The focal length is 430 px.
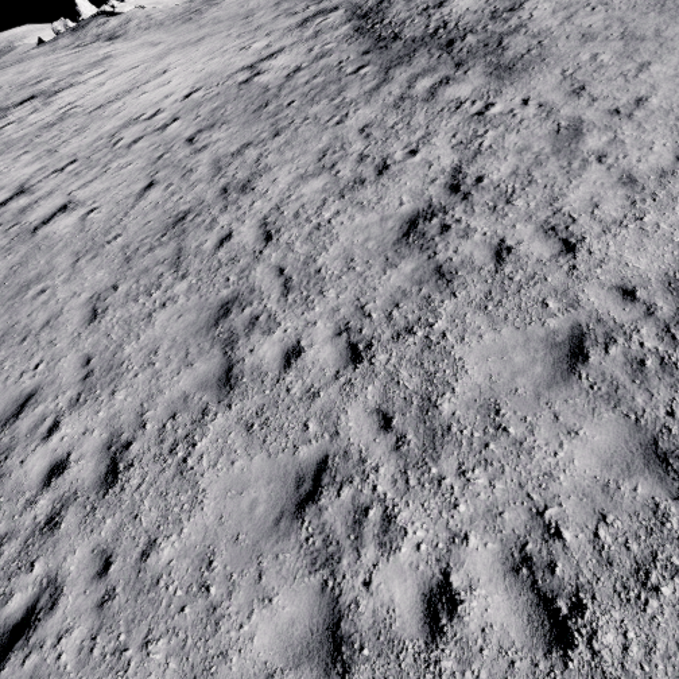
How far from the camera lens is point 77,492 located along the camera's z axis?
596 centimetres

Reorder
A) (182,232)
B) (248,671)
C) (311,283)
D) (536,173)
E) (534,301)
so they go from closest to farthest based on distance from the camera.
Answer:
(248,671) → (534,301) → (311,283) → (536,173) → (182,232)

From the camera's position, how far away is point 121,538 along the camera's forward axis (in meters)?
5.35

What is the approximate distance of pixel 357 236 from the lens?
907 cm

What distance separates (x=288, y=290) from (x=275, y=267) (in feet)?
2.78

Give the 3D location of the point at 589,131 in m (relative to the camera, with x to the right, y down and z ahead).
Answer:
(5.32, -4.43, 10.10)

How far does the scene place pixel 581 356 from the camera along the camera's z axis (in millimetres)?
6206

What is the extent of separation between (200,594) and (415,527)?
262 cm

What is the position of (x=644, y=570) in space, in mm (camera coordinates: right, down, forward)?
(2975, 2283, 4351)

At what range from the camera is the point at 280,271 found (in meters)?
8.73

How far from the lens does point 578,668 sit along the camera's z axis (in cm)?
388

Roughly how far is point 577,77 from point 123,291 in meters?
12.4

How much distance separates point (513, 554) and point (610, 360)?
304 cm

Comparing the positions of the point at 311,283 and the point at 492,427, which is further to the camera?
the point at 311,283

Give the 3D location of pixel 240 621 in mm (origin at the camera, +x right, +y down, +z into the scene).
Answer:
(-1089, 3096, 4446)

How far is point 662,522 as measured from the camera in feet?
15.2

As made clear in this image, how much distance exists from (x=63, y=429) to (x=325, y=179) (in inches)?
314

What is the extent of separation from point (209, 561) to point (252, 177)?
9765 mm

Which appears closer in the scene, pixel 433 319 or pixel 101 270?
pixel 433 319

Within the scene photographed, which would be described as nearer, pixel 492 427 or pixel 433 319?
pixel 492 427

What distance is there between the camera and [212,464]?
5.93 m

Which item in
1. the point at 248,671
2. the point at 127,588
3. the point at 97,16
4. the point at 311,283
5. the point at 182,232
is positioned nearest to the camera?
the point at 248,671

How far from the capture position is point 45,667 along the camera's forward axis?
439 centimetres
